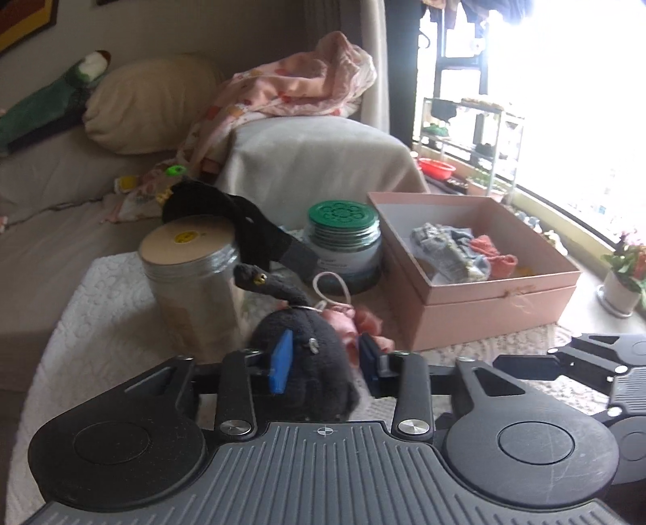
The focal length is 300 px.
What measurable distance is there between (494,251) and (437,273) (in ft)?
0.332

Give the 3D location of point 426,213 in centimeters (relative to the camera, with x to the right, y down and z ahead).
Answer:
(13.4, -7.2, 37.9)

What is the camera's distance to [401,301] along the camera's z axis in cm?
25.7

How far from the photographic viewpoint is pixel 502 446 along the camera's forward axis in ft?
0.153

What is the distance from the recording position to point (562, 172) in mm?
1608

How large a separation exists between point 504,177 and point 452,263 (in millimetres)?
2171

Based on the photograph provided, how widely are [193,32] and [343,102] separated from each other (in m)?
0.783

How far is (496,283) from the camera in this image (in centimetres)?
21.3

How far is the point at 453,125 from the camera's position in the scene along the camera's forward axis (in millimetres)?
2179

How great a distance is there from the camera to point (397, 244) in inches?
10.48

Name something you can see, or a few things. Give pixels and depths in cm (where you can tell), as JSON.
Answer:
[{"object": "dark grey plush toy", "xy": [311, 360]}, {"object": "metal tin", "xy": [190, 279], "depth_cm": 17.6}, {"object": "potted plant", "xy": [624, 279]}, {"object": "beige pillow", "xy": [149, 101], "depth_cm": 66.9}, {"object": "pink box", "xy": [485, 299], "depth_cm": 22.0}, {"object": "green-lidded jar", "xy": [343, 246], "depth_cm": 25.7}]

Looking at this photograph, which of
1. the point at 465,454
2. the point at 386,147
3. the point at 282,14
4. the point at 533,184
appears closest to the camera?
the point at 465,454

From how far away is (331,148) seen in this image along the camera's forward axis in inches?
14.38

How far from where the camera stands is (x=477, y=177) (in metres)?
2.057

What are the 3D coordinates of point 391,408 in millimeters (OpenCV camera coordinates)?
(48, 101, 197)

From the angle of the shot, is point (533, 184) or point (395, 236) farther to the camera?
point (533, 184)

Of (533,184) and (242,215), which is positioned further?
(533,184)

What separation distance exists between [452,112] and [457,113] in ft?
0.146
